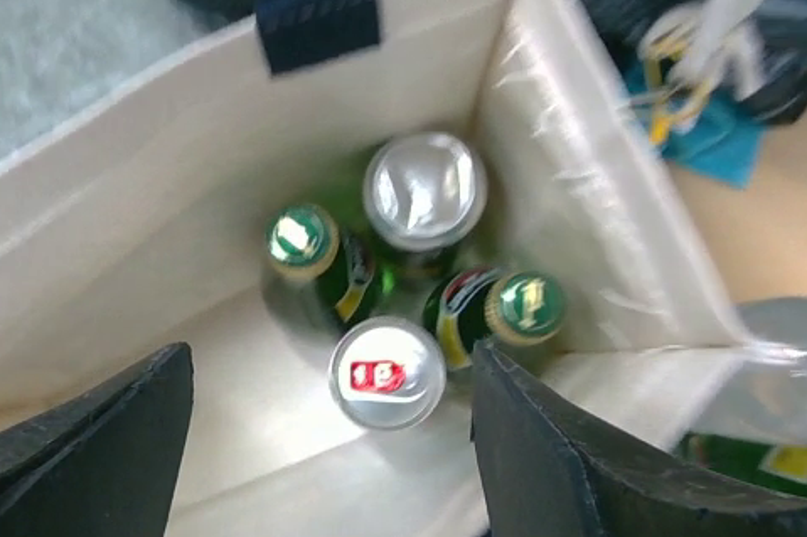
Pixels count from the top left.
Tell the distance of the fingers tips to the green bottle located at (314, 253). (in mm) 108
